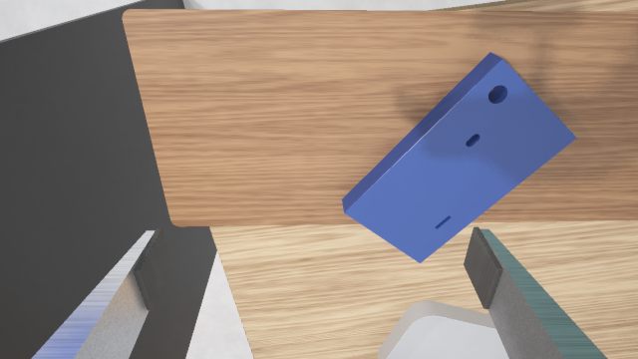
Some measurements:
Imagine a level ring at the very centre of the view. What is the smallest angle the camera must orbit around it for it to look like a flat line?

Approx. 59°.

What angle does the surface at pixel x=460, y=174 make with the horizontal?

Approx. 0°.

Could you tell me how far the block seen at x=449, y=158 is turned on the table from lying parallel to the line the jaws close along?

Approx. 51°.

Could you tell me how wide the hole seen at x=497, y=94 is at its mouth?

Approx. 1.8 centimeters.

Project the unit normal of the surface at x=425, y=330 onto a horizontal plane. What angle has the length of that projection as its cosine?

Approx. 90°.

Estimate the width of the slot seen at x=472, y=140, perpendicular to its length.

Approx. 0.8 centimeters.

